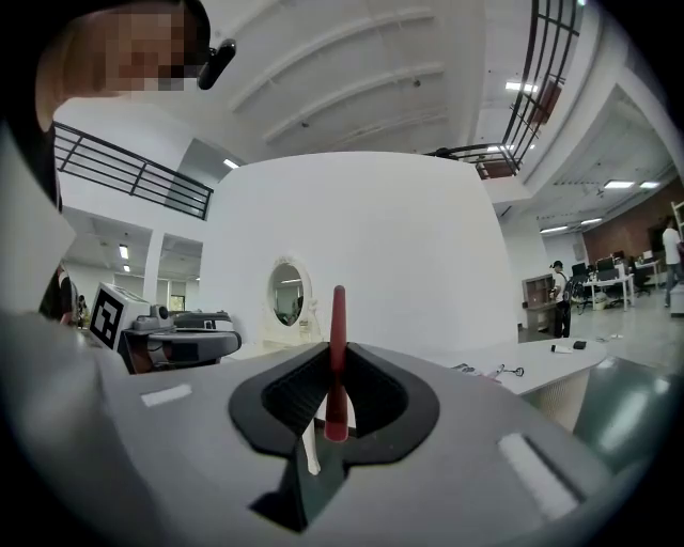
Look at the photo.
Which of the spot at pixel (242,253) and the spot at pixel (206,241) is at the front, depth-wise?
spot at pixel (242,253)
Of the two, the spot at pixel (266,204) and the spot at pixel (477,233), which is closest to the camera?
spot at pixel (477,233)
From the camera, how far is the spot at pixel (351,165) in m? Number only.
1.34
Is it the spot at pixel (446,272) or the spot at pixel (244,232) that's farther from the camera?
spot at pixel (244,232)
How far does the spot at pixel (206,241) sit from the spot at pixel (446,272) in m? Number only.
3.59
